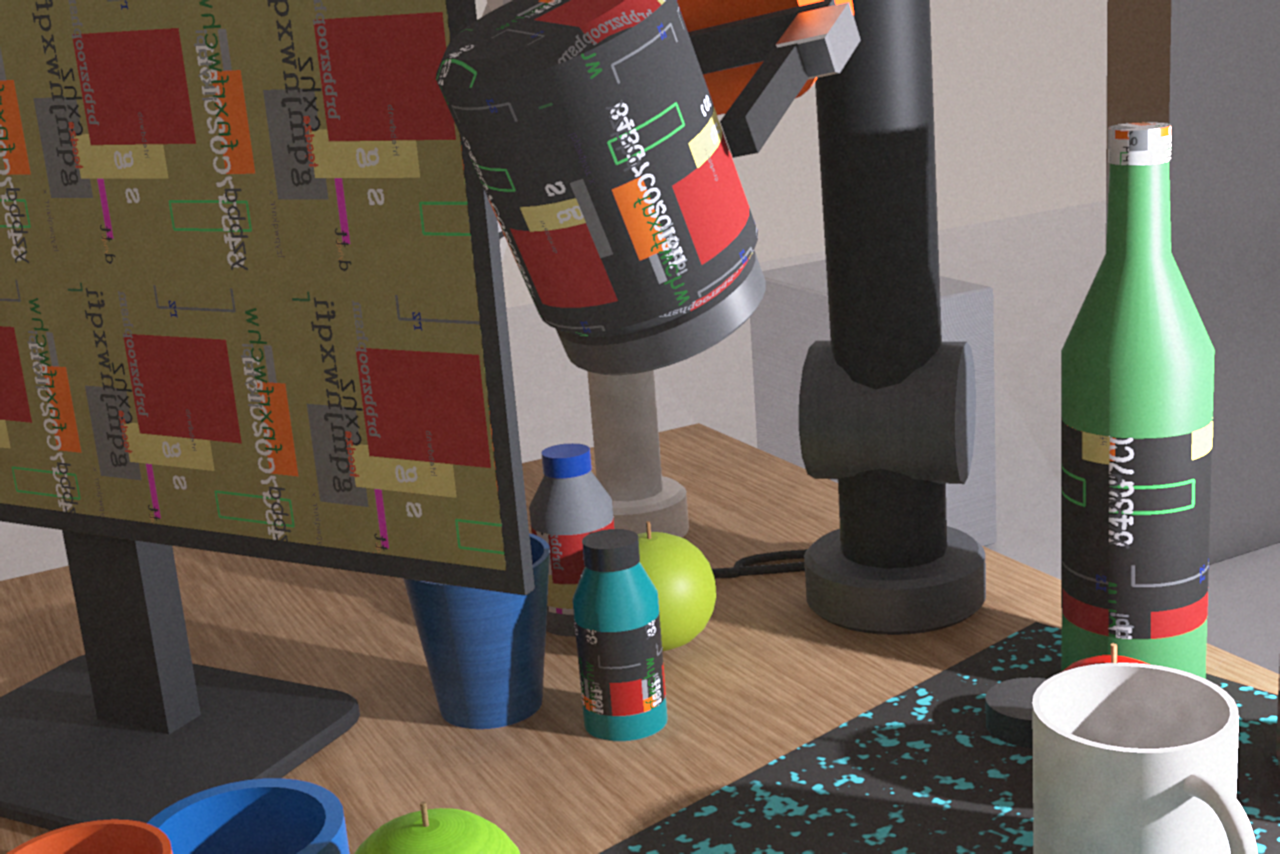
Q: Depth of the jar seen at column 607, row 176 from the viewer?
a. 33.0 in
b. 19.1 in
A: b. 19.1 in
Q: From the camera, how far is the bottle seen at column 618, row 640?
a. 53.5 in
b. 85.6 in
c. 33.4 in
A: c. 33.4 in
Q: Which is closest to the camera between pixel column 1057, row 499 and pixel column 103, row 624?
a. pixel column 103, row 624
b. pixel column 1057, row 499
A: a. pixel column 103, row 624
